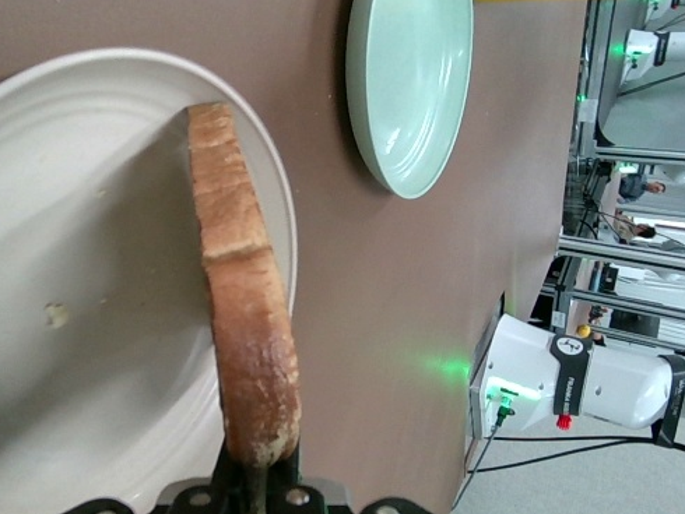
the plate at pixel 13,330 or the slice at pixel 242,314 nearer to camera The slice sits closer.
Could you tell me the width of the slice at pixel 242,314? Probably around 1.6cm.
how far the plate at pixel 13,330 from the slice at pixel 242,314 Somewhere around 10.5cm.
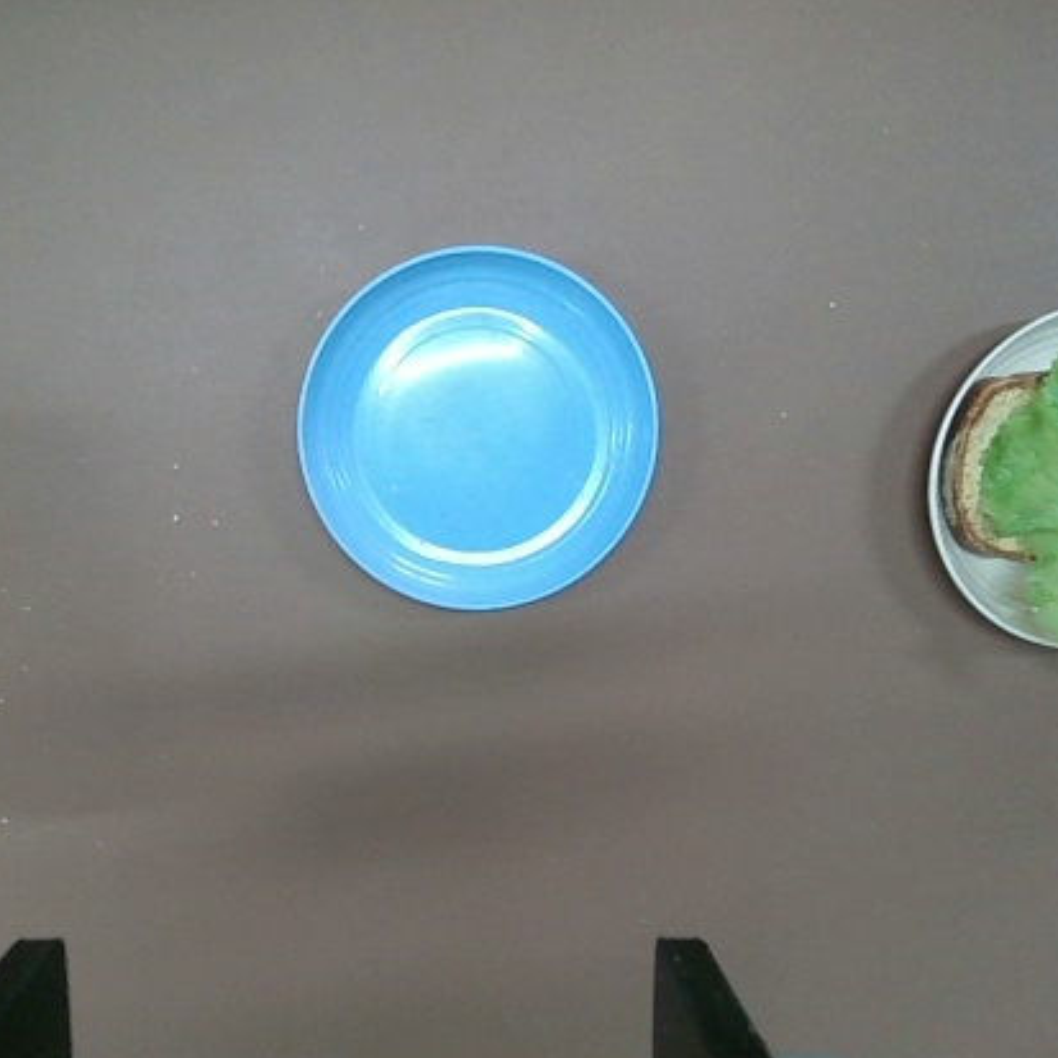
Could you tell me the width of the blue plate at pixel 477,429? Probably around 20.1cm.
how far the blue plate at pixel 477,429 from the beige plate at pixel 990,590 Somewhere around 31.6cm.
